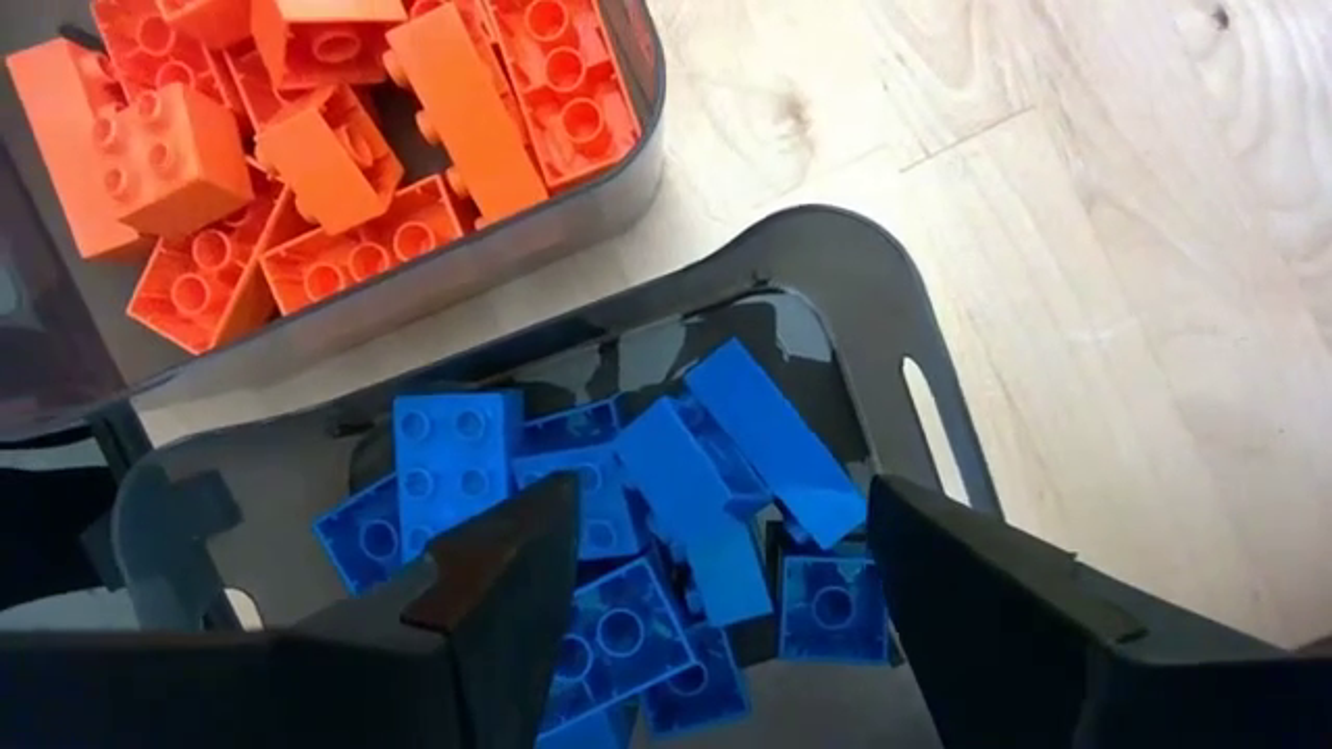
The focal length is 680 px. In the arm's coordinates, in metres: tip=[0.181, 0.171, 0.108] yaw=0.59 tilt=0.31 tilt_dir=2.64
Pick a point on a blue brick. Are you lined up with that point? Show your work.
Blue brick: at (454, 429)
Where the gripper would land: (750, 420)
Error right in the picture ≈ -0.082 m
Error up in the picture ≈ -0.002 m
Picture right, in the arm's axes = (cos(yaw), sin(yaw)) = (cos(0.59), sin(0.59)) = (0.831, 0.556)
Picture up, in the arm's axes = (-sin(yaw), cos(yaw)) = (-0.556, 0.831)
Move = error right × picture right + error up × picture up = -0.082 × (0.831, 0.556) + (-0.002) × (-0.556, 0.831) = (-0.067, -0.047) m
New position = tip + move = (0.181, 0.171) + (-0.067, -0.047) = (0.114, 0.124) m
Distance to move = √((-0.067)² + (-0.047)²) = 0.082 m
Lined up (within 0.02 m)? 0.082 ≥ 0.02, so no
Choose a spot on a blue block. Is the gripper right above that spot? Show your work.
Blue block: at (729, 381)
Where the gripper would land: (750, 420)
Error right in the picture ≈ -0.006 m
Error up in the picture ≈ 0.011 m
Picture right, in the arm's axes = (cos(yaw), sin(yaw)) = (cos(0.59), sin(0.59)) = (0.831, 0.556)
Picture up, in the arm's axes = (-sin(yaw), cos(yaw)) = (-0.556, 0.831)
Move = error right × picture right + error up × picture up = -0.006 × (0.831, 0.556) + 0.011 × (-0.556, 0.831) = (-0.011, 0.006) m
New position = tip + move = (0.181, 0.171) + (-0.011, 0.006) = (0.170, 0.177) m
Distance to move = √((-0.011)² + 0.006²) = 0.013 m
Lined up (within 0.02 m)? 0.013 < 0.02, so yes
